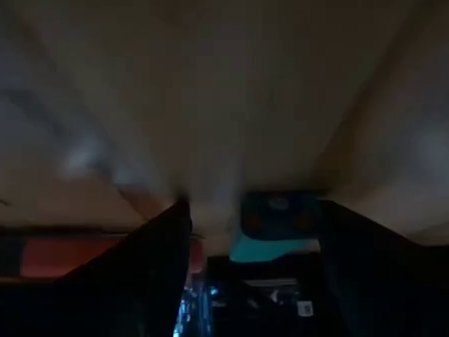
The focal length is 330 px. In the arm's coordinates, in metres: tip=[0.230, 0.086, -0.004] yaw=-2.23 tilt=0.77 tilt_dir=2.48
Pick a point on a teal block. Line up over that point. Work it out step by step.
Teal block: at (279, 222)
Where the gripper would land: (261, 215)
Offset right in the picture ~ 0.004 m
Offset up in the picture ~ 0.013 m (measured in the arm's xy plane; from this camera angle, the point appears below the landing spot)
Picture right, in the arm's axes = (cos(yaw), sin(yaw)) = (cos(-2.23), sin(-2.23)) = (-0.612, -0.790)
Picture up, in the arm's axes = (-sin(yaw), cos(yaw)) = (0.790, -0.612)
Move = offset right * picture right + offset up * picture up = 0.004 * (-0.612, -0.790) + 0.013 * (0.790, -0.612) = (0.008, -0.011) m
New position = tip + move = (0.230, 0.086) + (0.008, -0.011) = (0.238, 0.075) m
Length of the move = sqrt(0.008**2 + (-0.011)**2) = 0.014 m
Lined up before moving (within 0.02 m)? 0.014 < 0.02, so yes
